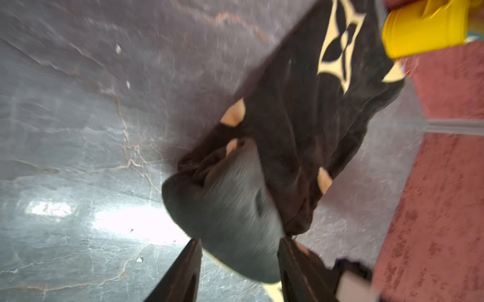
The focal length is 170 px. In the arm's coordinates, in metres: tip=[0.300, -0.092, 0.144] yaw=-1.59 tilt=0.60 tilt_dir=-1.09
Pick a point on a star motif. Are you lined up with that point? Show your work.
Star motif: pixel (338, 67)
Spot straight below the gripper: (184, 174)
Gap right in the picture: about 0.270 m
Gap up in the picture: about 0.143 m
Picture right, in the arm's axes = (cos(yaw), sin(yaw)) = (cos(-1.59), sin(-1.59)) = (-0.019, -1.000)
Picture up, in the arm's axes = (-sin(yaw), cos(yaw)) = (1.000, -0.019)
Move = gap right * picture right + gap up * picture up = 0.270 * (-0.019, -1.000) + 0.143 * (1.000, -0.019) = (0.138, -0.273) m
Target = tip + move = (0.300, -0.092) + (0.138, -0.273) = (0.438, -0.365) m
Length of the move = sqrt(0.138^2 + (-0.273)^2) = 0.306 m
Lined up (within 0.02 m)? 0.306 >= 0.02, so no
